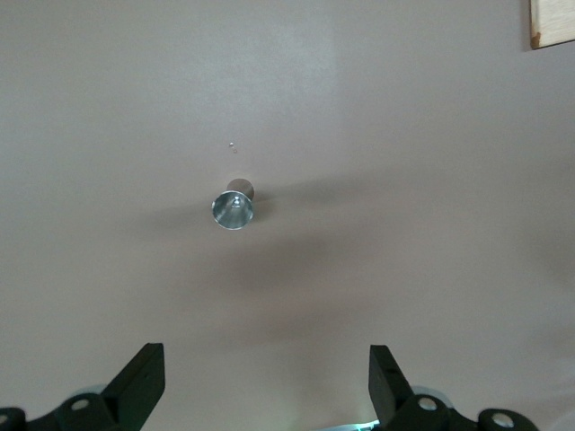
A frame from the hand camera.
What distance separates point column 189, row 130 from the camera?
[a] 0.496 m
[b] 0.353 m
a
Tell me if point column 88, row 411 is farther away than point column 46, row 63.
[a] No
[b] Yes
a
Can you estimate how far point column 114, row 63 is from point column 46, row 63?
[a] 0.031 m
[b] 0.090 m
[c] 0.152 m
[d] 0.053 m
b
